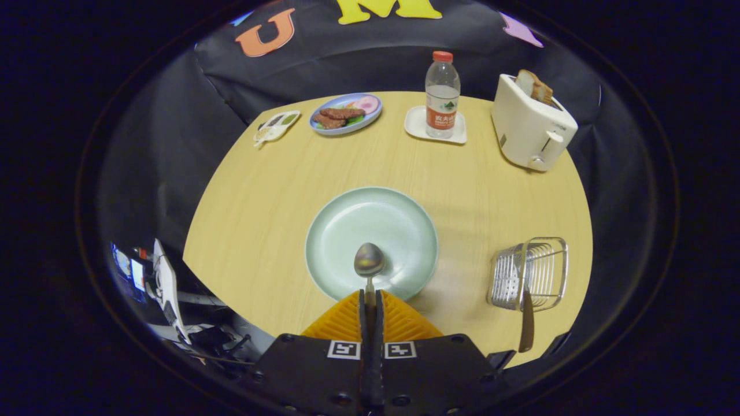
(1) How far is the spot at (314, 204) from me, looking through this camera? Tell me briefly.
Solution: Roughly 34.2 cm from the viewpoint.
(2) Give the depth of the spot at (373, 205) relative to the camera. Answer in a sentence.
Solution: The depth is 31.1 cm.
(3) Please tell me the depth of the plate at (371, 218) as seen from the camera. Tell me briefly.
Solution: Around 30.3 cm.
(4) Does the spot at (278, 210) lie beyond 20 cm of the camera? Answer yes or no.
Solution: yes
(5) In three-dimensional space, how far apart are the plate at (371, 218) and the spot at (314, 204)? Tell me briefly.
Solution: 12.0 cm
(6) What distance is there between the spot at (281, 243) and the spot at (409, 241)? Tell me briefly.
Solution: approx 23.4 cm
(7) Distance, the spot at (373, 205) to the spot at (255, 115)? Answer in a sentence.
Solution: That's roughly 98.4 cm.
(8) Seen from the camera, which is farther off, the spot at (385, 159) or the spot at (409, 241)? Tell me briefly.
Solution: Probably the spot at (385, 159).
